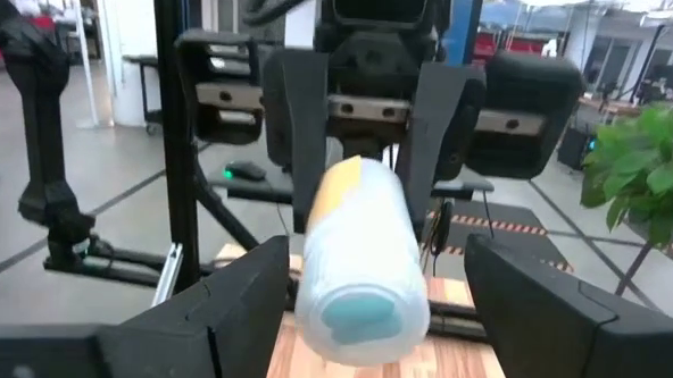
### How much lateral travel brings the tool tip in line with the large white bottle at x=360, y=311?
left 0.7 centimeters

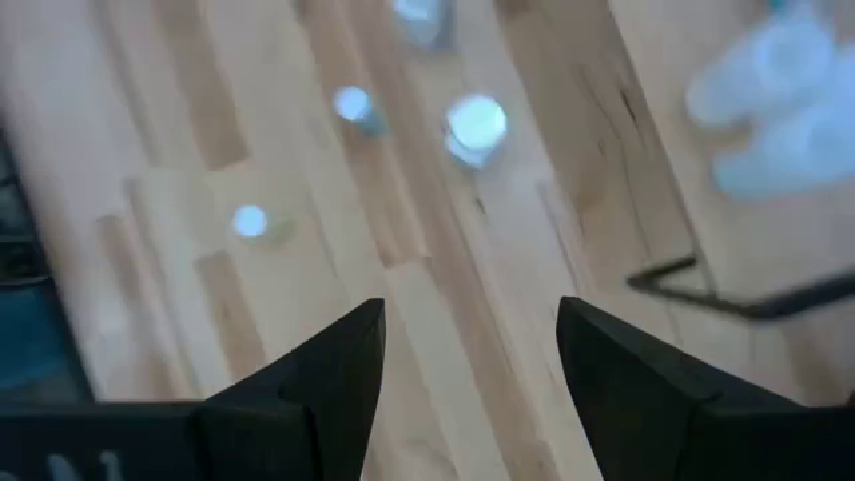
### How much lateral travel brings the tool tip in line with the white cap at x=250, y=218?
left 16.1 centimeters

